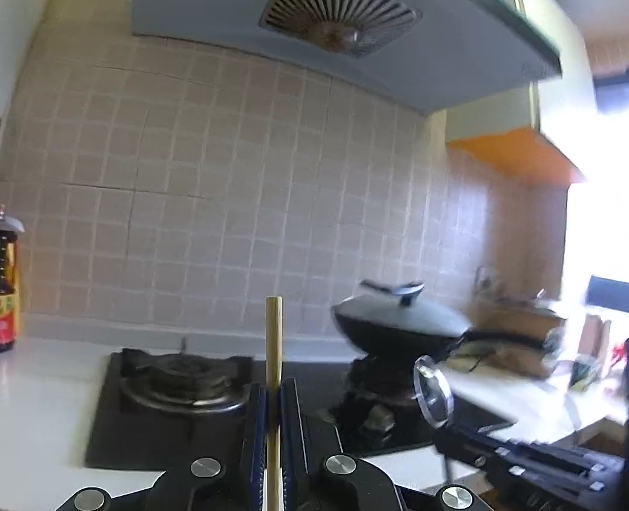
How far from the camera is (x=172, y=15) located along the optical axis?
68.1 cm

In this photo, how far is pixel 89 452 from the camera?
1.038 feet

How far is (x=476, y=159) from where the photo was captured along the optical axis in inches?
47.85

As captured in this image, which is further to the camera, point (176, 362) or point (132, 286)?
point (132, 286)

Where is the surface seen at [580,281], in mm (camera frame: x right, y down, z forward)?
(1125, 68, 1272)

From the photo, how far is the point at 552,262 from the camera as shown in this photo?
4.124 feet

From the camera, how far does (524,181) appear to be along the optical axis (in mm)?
1316

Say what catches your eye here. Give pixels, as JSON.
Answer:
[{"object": "spoon", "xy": [433, 398]}, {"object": "pale wooden chopstick", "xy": [273, 349]}]

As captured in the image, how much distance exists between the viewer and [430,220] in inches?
44.40

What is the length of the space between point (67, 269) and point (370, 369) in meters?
0.70

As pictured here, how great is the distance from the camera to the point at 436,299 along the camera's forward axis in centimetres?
115.2

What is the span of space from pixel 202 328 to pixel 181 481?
0.83 m

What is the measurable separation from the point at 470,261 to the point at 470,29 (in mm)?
784

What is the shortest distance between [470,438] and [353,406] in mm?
453

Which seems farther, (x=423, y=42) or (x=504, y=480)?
(x=423, y=42)

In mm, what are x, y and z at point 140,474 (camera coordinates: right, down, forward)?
(-180, 227, 310)

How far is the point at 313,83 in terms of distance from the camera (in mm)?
939

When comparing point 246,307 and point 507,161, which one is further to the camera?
point 507,161
